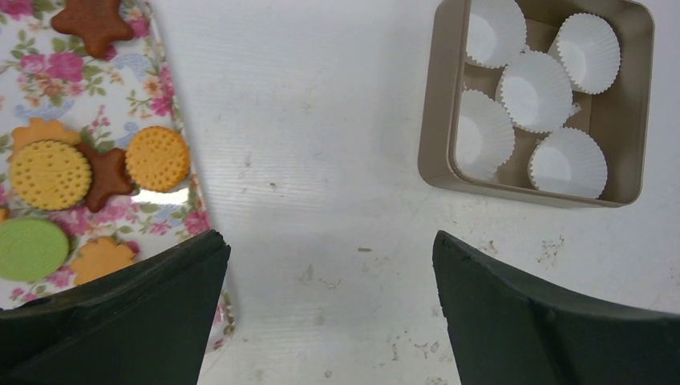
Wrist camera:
When you look at this picture and think about how far things are from the camera, which would you say is nearer, the surface at (x=41, y=200) or the surface at (x=518, y=276)?
=> the surface at (x=518, y=276)
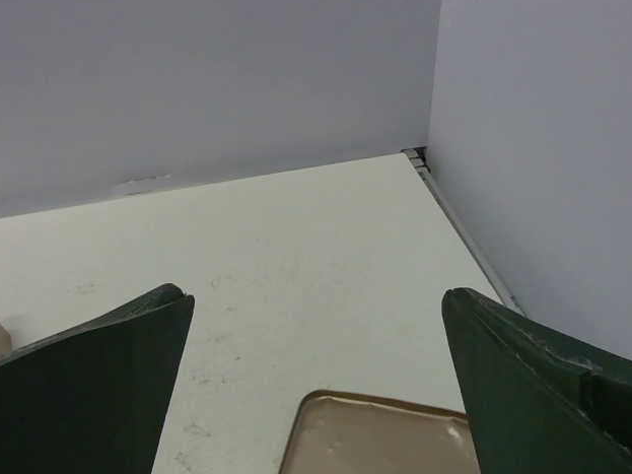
When you look at this picture and think about how far things are from the camera, which would you say is nearer, the surface at (x=375, y=453) or the surface at (x=46, y=219)?
=> the surface at (x=375, y=453)
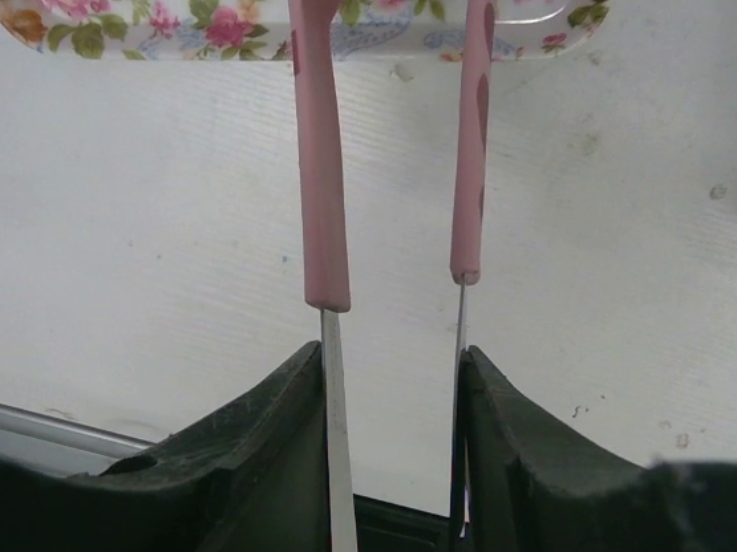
When you look at this picture and think about how far things are from the camera, which would you say is nearer, the surface at (x=60, y=283) or the surface at (x=24, y=15)?
=> the surface at (x=24, y=15)
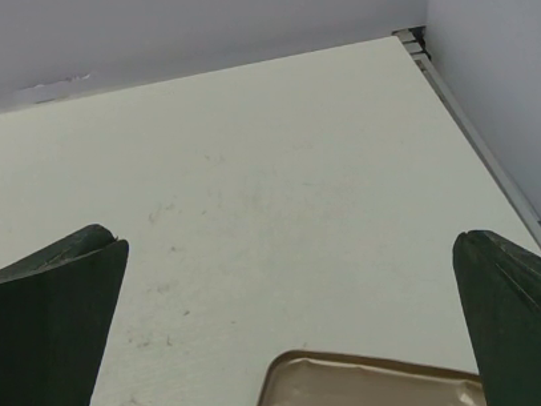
When you look at this picture and think about how far things are from the camera, which would you say is nearer, the surface at (x=285, y=254) or the surface at (x=55, y=289)?
=> the surface at (x=55, y=289)
